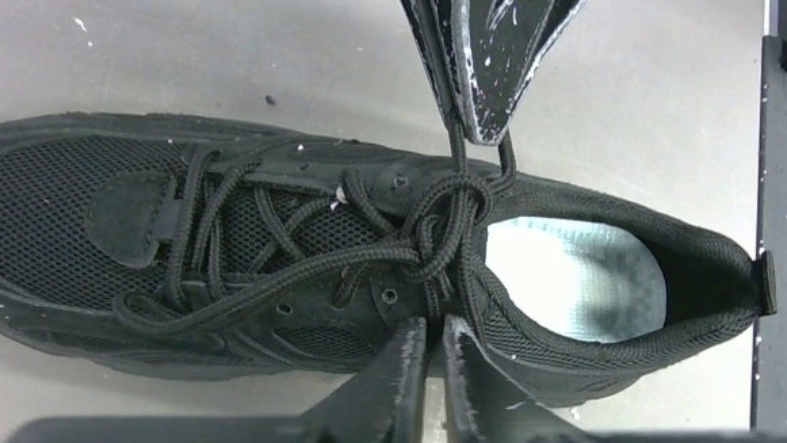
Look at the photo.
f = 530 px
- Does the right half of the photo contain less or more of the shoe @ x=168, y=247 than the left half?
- Less
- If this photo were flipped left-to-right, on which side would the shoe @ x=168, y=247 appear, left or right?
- Right
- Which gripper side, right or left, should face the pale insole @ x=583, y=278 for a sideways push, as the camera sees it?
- Right
